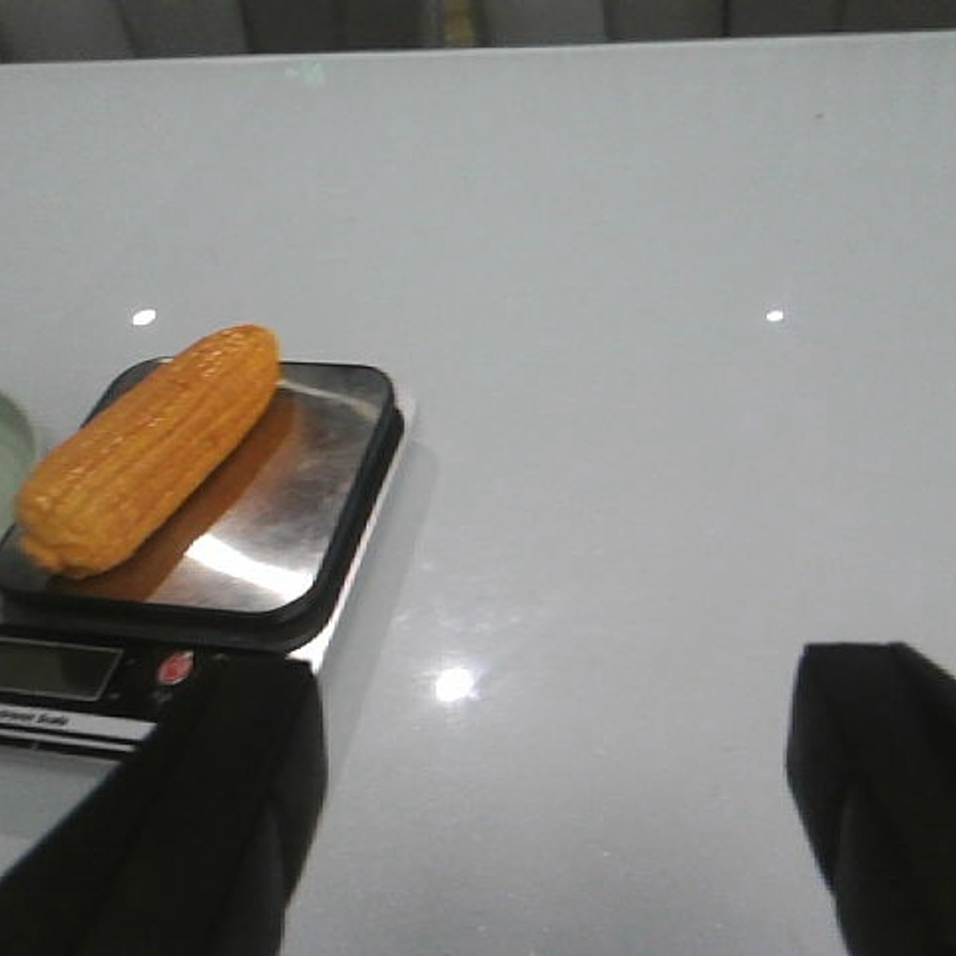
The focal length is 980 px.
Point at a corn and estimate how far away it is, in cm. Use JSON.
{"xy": [116, 478], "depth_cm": 36.2}
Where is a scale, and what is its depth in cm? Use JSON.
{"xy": [64, 666], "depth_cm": 36.4}
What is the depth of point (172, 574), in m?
0.373
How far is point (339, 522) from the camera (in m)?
0.386
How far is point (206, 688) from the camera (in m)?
0.102
